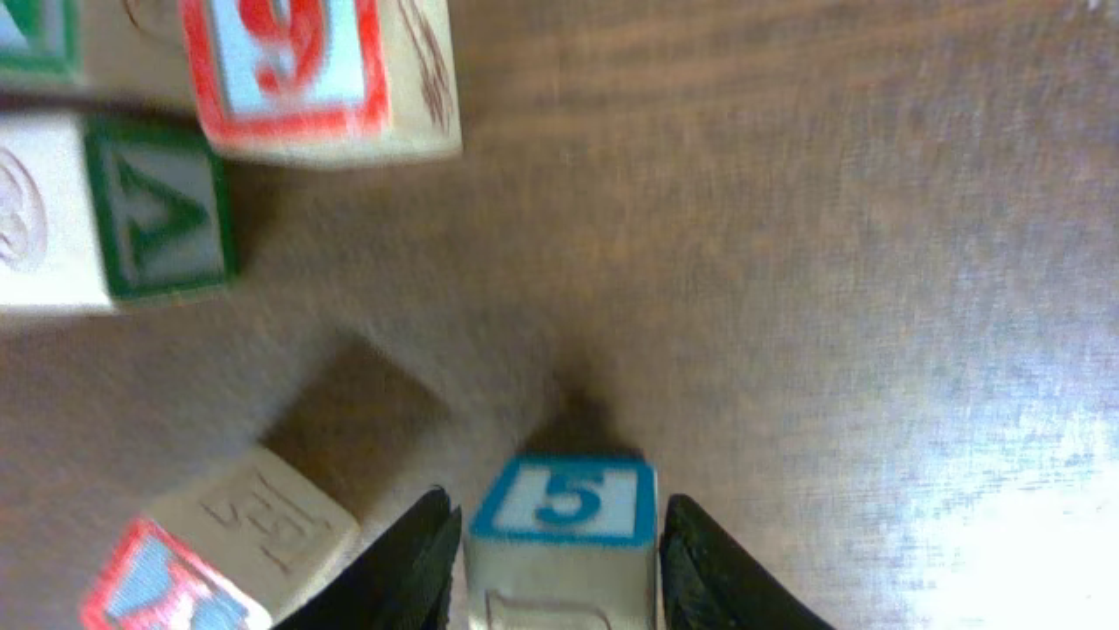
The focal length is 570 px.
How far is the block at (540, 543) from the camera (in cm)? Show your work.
Physical span ≈ 2.7 cm
Edge pixels: (467, 543), (654, 543)
Span in pixels = 654 - 467 = 187 px
Depth = focal length · physical span / span in pixels = 570 · 2.7 / 187 = 8.2 cm
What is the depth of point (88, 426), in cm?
13.4
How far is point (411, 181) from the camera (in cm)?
11.2
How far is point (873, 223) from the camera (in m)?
0.099
